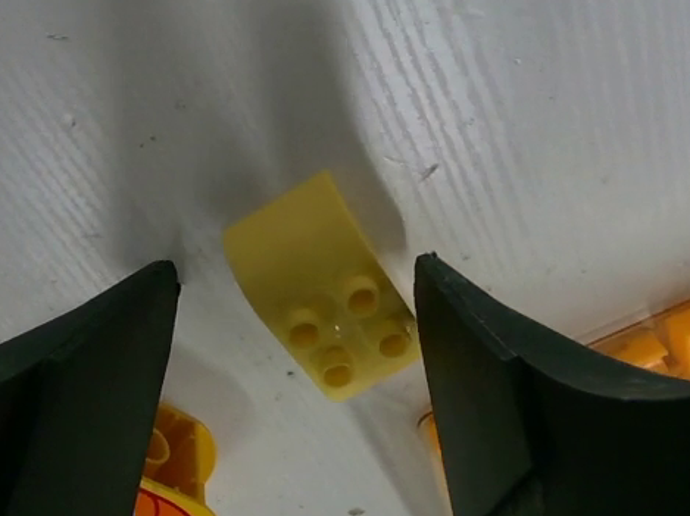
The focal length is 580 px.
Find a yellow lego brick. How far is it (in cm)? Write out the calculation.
Location: (309, 275)
Endpoints: (269, 204), (374, 383)
Size in the image = √((374 - 269)² + (383 - 204)²) = 208 px
Physical size ≈ 5.1 cm
Depth = focal length · physical size / size in the image = 580 · 5.1 / 208 = 14.2 cm
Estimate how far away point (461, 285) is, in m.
0.119
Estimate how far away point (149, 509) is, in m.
0.146
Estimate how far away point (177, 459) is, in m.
0.160
